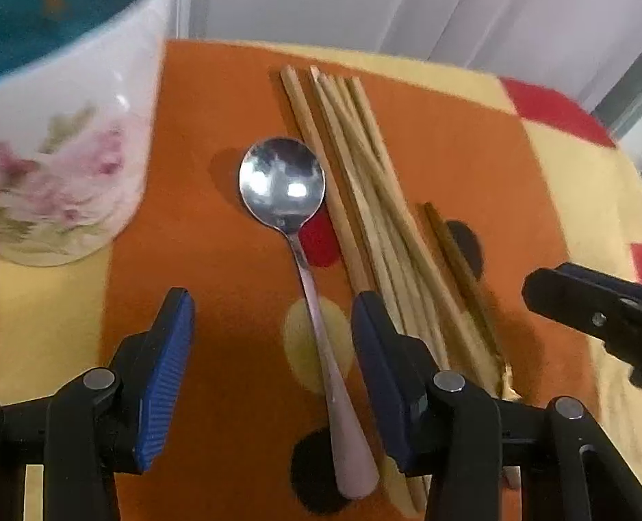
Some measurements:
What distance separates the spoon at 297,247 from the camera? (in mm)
It's about 186 mm away.
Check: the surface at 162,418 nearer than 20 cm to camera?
Yes.
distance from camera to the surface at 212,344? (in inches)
The depth is 6.3 in.
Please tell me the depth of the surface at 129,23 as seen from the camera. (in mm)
Somewhere near 76 mm.
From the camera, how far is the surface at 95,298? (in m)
Estimated at 0.153 m.
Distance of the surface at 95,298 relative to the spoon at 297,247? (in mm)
89 mm
